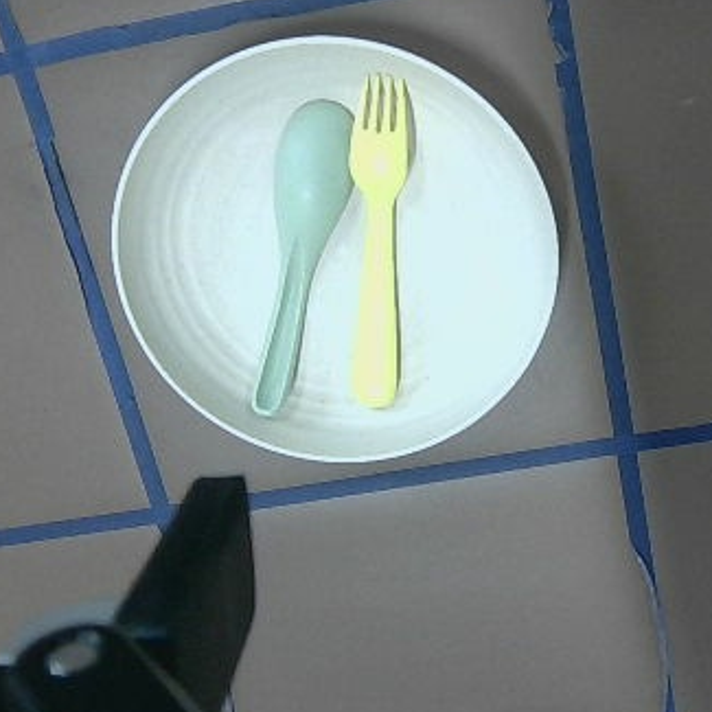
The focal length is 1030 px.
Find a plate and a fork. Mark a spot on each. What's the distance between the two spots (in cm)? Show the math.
Plate: at (193, 204), depth ≈ 47.2 cm
Fork: at (380, 134), depth ≈ 44.5 cm
Difference in the image plane ≈ 9.3 cm
Depth difference = 47.2 − 44.5 = 2.7 cm
Distance = √(difference in the image plane² + depth difference²) = √(9.3² + 2.7²) = 9.7 cm
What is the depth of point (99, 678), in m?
0.095
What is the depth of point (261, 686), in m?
0.559
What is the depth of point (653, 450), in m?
0.507
